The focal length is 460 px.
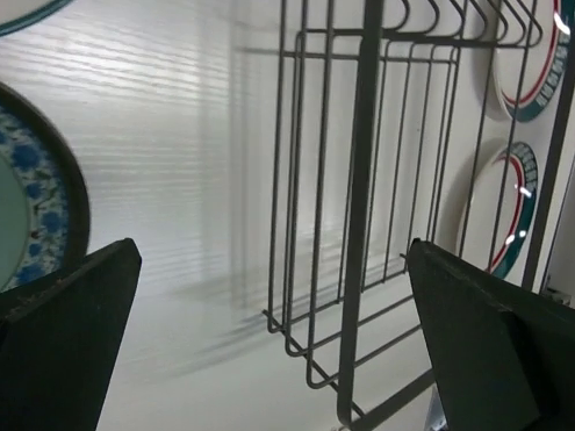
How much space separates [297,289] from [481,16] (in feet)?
1.04

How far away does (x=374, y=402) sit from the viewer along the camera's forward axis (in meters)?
0.51

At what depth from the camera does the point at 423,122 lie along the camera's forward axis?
0.41m

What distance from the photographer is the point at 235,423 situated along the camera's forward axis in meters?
0.37

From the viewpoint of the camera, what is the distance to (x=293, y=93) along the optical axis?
1.012 feet

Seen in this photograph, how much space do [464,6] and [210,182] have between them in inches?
11.60

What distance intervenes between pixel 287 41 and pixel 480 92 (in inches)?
10.80

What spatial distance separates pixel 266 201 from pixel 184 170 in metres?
0.07

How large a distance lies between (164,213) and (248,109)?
8.4 centimetres

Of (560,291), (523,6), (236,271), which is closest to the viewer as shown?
(236,271)

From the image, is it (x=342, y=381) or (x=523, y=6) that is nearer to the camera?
(x=342, y=381)

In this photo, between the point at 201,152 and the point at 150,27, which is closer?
the point at 150,27

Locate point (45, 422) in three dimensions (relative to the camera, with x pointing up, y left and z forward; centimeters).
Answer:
(-4.3, 5.0, 9.6)

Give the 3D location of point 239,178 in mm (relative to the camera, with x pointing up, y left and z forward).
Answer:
(25, 31, 300)

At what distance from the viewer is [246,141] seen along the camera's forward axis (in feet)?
0.97

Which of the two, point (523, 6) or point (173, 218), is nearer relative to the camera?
point (173, 218)

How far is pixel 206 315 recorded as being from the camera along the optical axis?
315 millimetres

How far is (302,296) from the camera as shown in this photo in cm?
37.5

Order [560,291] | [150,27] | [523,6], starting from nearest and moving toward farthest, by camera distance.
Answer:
[150,27]
[523,6]
[560,291]

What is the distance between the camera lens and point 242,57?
275 millimetres

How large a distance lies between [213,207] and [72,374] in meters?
0.19

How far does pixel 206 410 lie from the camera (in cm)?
34.0

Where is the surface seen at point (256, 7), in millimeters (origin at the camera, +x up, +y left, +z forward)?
(127, 19, 271)
